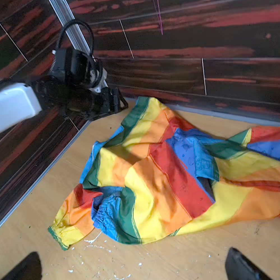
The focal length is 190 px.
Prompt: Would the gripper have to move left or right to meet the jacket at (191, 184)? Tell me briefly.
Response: I'd say right.

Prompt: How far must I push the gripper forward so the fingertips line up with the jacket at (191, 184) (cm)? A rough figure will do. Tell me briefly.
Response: 26 cm.

